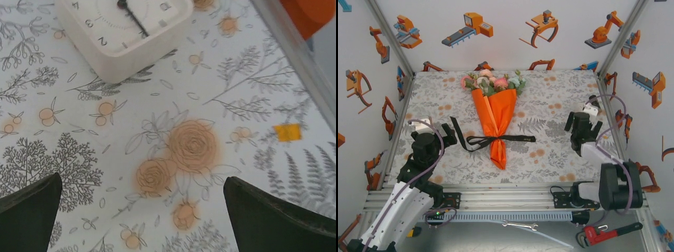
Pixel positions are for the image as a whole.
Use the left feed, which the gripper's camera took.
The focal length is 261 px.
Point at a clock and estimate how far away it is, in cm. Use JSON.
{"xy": [124, 27], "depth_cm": 19.4}
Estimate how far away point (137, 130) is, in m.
0.213
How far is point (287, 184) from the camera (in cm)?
21.9
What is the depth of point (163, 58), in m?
0.226
